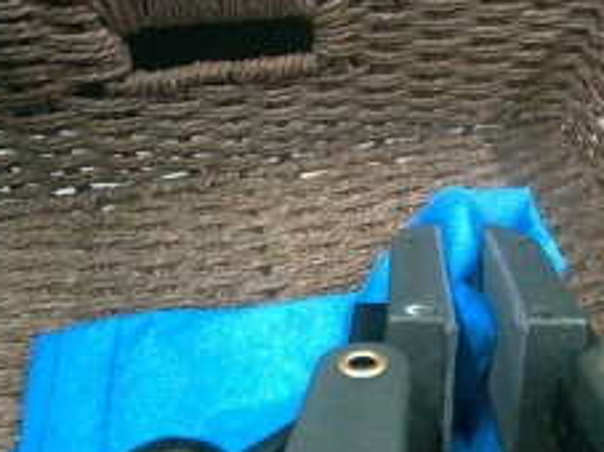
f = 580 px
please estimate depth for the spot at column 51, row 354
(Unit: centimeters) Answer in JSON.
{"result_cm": 22.7}
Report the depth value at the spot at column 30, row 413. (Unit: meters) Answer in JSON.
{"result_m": 0.214}
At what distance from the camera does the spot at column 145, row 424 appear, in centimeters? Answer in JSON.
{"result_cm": 21.4}
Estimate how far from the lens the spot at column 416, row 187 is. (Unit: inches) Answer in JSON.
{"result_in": 12.0}
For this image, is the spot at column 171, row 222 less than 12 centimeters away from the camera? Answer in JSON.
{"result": false}
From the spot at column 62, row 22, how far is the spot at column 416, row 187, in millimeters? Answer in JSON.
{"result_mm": 175}
